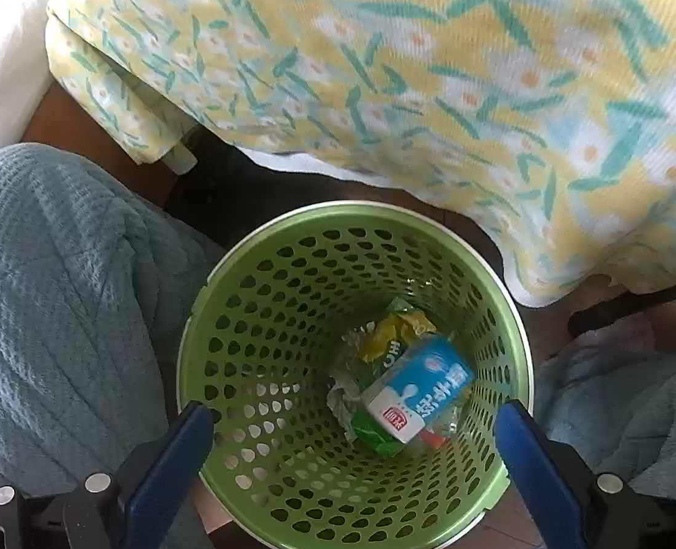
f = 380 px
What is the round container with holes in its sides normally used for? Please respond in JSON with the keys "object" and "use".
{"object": "perforated waste basket", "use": "holding rubbish until it is thrown away"}
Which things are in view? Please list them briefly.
Basket, carton, wrappers, floral cloth, grey-blue fabric, gripper fingers.
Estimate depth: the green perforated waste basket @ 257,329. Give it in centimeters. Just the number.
36.5
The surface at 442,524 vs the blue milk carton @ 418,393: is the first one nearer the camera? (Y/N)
Y
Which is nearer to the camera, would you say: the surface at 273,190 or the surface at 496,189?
surface at 496,189
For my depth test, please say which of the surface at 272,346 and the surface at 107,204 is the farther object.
surface at 272,346
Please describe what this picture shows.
The picture shows a top-down view of a green perforated basket containing a blue and white carton and crumpled wrappers, with floral fabric above it and grey-blue textured fabric on either side, and two gripper fingers at the lower edge.
